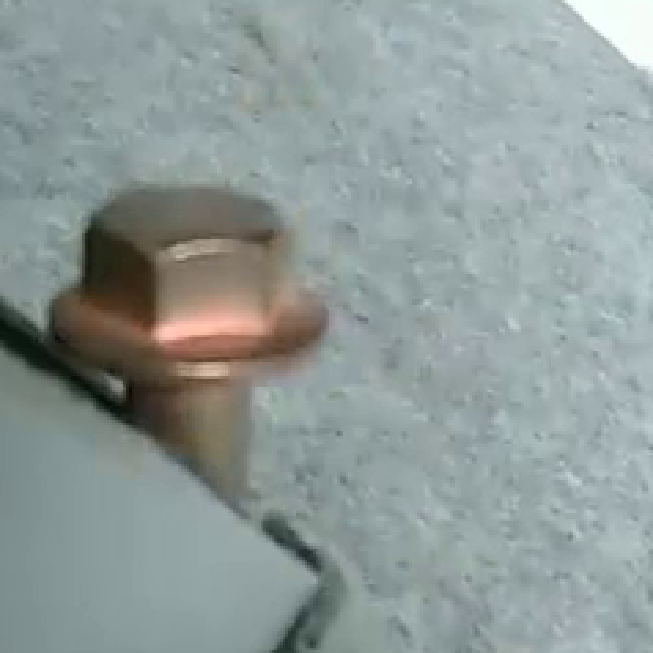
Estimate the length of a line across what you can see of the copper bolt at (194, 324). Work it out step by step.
True span ≈ 1.7 cm
Edges: (82, 271), (280, 366)
Apparent span = sqrt((280 - 82)^2 + (366 - 271)^2) = 220 px
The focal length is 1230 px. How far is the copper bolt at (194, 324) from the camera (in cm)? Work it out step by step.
Distance from the camera = focal length * true span / apparent span = 1230 * 1.7 / 220 = 9.5 cm
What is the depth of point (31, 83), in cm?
31.0
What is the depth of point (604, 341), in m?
0.35
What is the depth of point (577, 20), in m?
0.47
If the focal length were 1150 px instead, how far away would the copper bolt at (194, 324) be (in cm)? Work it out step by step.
Distance from the camera = focal length * true span / apparent span = 1150 * 1.7 / 220 = 8.9 cm
